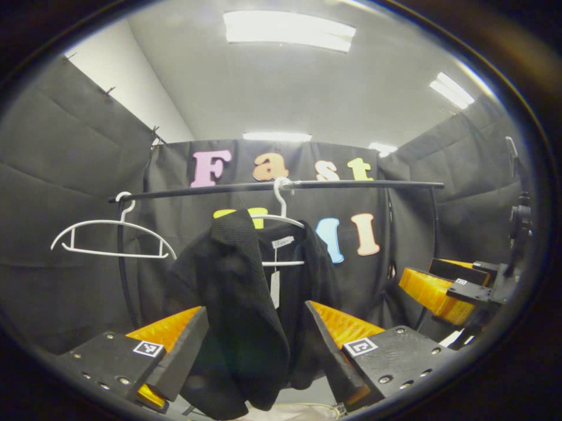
Give the pixel coordinates of the black rail.
[348, 184]
How far is pixel [247, 103] beyond pixel [148, 308] as seen from the camera, in millimetres? No need to be exact. Reply in plain English.
The range offset of pixel [247, 103] beyond pixel [148, 308] is 1493 mm.
Give a pixel on a black garment, and its distance along the optical axis in millimetres.
[236, 281], 235 mm
